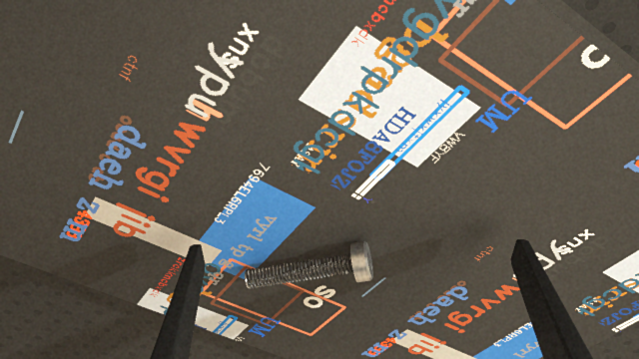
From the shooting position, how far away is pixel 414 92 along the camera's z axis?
128mm

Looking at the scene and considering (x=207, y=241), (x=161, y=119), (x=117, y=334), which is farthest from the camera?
(x=117, y=334)

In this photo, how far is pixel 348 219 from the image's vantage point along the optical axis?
0.157 metres

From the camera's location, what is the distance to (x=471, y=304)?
0.183 meters

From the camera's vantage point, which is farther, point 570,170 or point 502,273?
point 502,273

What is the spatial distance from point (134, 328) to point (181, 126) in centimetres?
11.9

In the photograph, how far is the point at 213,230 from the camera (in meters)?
0.161

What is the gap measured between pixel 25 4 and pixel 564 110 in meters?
0.121

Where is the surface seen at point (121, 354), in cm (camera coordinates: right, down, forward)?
(-8.3, 7.4, 23.5)

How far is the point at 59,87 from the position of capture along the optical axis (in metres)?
0.129

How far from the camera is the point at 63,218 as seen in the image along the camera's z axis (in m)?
0.158

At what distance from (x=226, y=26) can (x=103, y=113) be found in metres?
0.039

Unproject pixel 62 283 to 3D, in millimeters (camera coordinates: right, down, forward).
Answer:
(-93, 38, 203)

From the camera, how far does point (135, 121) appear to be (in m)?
0.135

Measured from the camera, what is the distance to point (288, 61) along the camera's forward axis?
123 millimetres

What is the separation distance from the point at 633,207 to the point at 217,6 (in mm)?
121

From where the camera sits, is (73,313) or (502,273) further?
(73,313)
